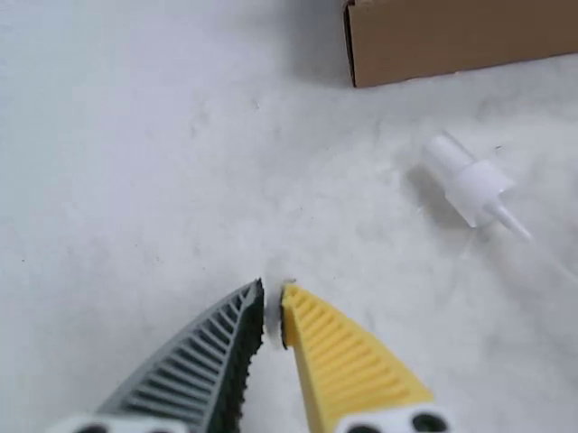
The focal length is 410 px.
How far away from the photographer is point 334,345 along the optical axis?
0.342ft

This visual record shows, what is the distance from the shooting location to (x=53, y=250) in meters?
0.225

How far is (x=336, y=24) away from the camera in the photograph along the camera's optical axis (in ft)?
0.787

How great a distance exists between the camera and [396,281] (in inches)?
6.74

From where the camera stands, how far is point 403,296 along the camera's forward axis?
168 mm

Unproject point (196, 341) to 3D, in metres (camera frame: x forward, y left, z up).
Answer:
(0.103, 0.024, -0.031)

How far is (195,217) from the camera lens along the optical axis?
206mm

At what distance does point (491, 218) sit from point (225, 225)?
4.69 inches

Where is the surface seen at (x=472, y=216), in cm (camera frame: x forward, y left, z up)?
(16.7, -7.4, 0.0)

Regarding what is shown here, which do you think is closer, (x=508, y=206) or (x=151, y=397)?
(x=151, y=397)

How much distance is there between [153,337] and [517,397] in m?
0.149

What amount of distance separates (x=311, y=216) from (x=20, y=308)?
16.1 centimetres

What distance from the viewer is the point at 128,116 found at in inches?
10.03

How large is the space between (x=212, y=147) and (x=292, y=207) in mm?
62

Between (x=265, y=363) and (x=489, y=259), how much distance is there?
0.101 m

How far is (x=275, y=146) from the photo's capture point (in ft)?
0.697

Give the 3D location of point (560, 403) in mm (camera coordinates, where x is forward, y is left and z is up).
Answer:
(144, -96, -66)

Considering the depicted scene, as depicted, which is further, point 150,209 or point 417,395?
point 150,209

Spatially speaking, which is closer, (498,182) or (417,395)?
(417,395)

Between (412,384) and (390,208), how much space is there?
4.15 inches

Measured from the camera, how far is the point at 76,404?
0.603 feet

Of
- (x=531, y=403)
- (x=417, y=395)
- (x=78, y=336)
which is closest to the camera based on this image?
(x=417, y=395)

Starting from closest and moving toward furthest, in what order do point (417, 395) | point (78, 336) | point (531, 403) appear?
point (417, 395) → point (531, 403) → point (78, 336)
